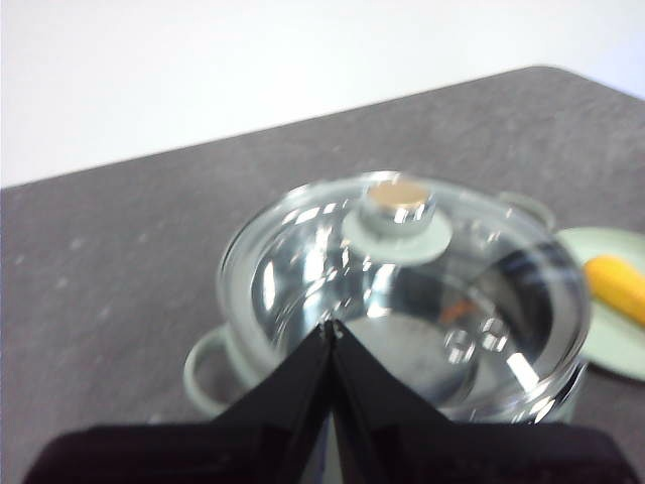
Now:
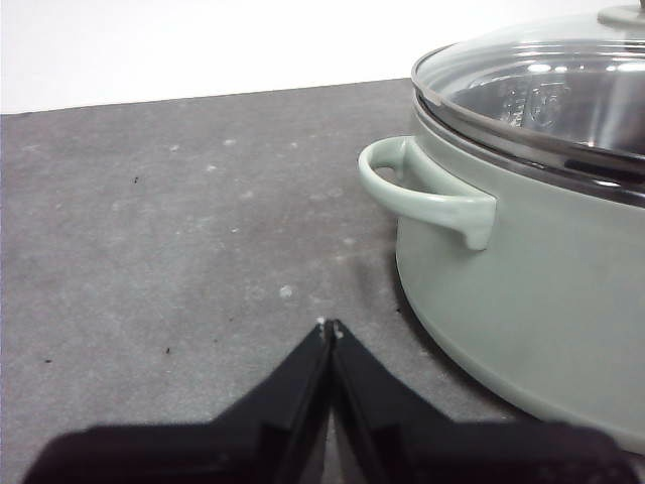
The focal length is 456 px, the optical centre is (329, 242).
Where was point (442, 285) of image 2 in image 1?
hidden
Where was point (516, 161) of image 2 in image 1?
hidden
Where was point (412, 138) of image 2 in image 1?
[226, 330]
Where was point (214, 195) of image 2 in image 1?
[69, 319]
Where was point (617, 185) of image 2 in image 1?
hidden
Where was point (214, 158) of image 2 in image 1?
[62, 269]
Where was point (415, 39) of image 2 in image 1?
[246, 100]
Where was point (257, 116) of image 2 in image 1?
[101, 203]
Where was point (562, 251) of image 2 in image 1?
hidden
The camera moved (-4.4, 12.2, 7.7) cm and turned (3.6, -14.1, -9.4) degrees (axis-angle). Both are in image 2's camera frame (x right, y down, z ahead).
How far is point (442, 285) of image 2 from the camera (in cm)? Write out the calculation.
Same point in image 1: hidden, so can't triangulate
Depth by eye ≈ 22.3 cm
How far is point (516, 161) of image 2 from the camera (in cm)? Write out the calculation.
Same point in image 1: hidden, so can't triangulate
Depth by eye ≈ 16.8 cm
